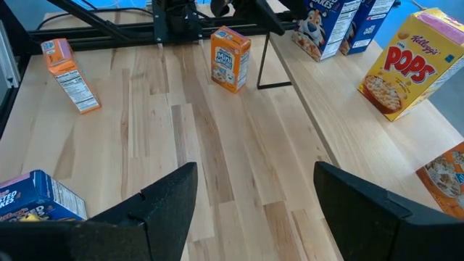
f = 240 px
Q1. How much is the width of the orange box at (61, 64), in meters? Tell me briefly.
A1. Approximately 0.04 meters.

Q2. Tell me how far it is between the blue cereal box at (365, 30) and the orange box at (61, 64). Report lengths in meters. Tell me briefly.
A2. Somewhere around 0.50 meters.

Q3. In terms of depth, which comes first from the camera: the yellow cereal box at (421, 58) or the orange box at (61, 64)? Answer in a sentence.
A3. That's the yellow cereal box.

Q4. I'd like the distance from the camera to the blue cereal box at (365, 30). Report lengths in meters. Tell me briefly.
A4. 0.37 meters from the camera.

